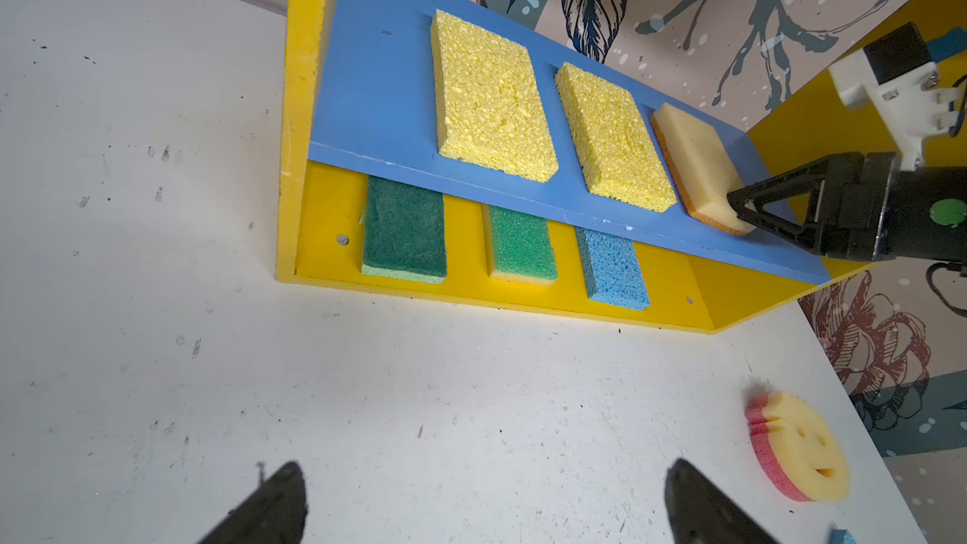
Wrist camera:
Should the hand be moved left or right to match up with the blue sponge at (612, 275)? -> Right.
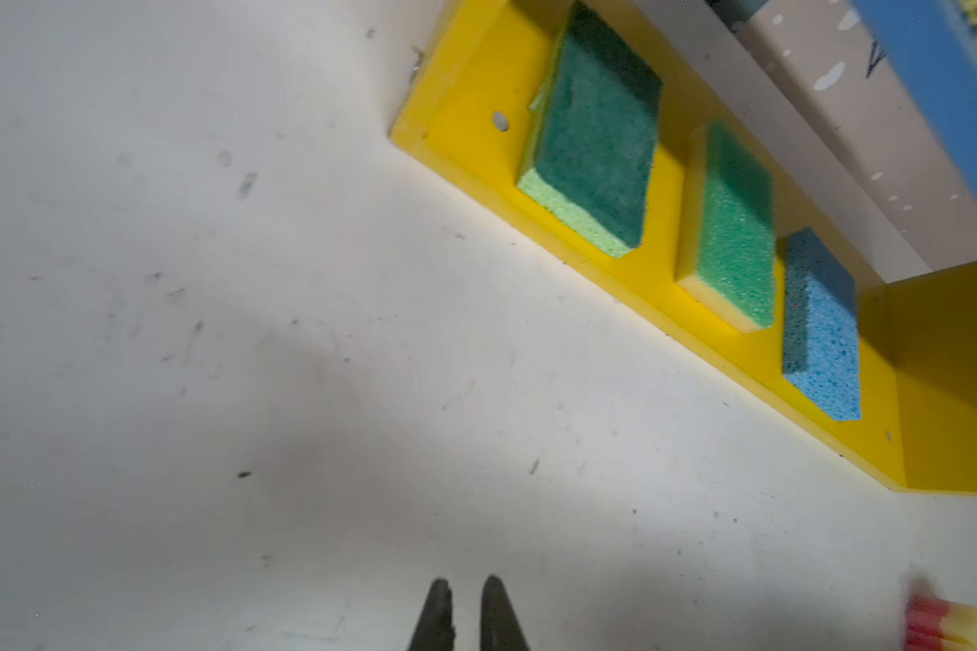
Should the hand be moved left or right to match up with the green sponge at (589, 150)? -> Right.
